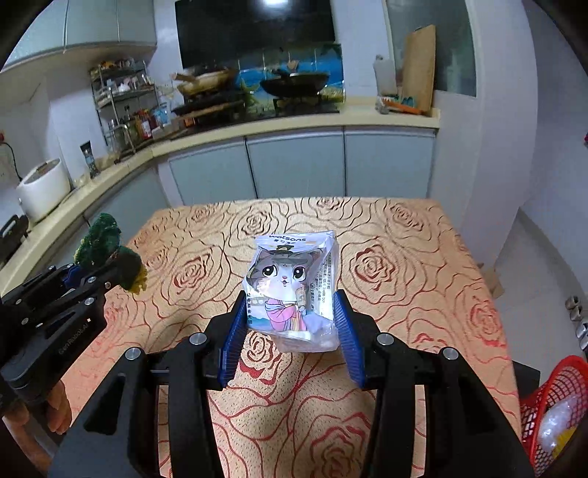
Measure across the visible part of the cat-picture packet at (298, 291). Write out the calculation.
True size ≈ 4.7 cm
Endpoints: (245, 292), (335, 291)
Apparent size = √((335 − 245)² + (292 − 291)²) = 90 px
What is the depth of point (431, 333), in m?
0.192
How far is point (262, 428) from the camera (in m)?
0.145
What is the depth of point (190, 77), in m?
0.676
